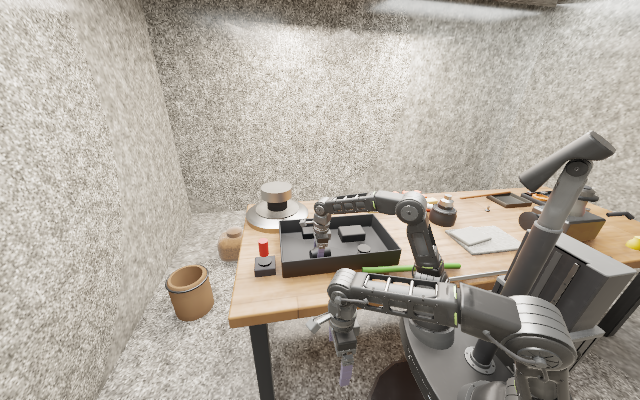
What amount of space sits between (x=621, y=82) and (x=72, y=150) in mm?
4144

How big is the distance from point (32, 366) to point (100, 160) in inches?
39.73

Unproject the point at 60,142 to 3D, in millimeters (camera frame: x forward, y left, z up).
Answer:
(1146, 1239, 275)

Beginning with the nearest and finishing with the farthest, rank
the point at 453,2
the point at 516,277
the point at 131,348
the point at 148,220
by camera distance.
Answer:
the point at 516,277 → the point at 131,348 → the point at 148,220 → the point at 453,2

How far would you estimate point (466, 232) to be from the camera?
1.32 metres

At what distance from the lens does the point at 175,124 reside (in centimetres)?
258.6

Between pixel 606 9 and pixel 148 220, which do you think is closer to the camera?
pixel 148 220

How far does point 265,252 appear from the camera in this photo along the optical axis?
100.8cm

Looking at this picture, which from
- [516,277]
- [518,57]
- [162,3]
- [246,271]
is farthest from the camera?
[518,57]

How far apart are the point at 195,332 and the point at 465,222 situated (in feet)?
6.25

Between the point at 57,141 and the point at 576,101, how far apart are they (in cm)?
417.7

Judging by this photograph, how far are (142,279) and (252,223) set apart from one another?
1096 mm

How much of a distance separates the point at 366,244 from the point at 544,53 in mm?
3350

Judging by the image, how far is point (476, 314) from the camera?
0.40 m

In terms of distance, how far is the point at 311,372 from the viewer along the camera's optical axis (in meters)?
1.41

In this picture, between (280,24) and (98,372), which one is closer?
(98,372)

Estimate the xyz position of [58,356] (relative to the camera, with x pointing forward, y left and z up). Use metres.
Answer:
(1.069, 1.166, -0.698)

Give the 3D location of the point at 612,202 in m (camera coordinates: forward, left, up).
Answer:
(2.257, -2.752, -0.024)

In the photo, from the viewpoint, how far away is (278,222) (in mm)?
1345

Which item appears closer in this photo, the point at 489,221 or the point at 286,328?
the point at 489,221

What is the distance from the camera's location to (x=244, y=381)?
136.3 cm

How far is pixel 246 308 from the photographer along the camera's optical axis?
0.89m

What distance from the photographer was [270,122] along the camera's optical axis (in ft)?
9.05
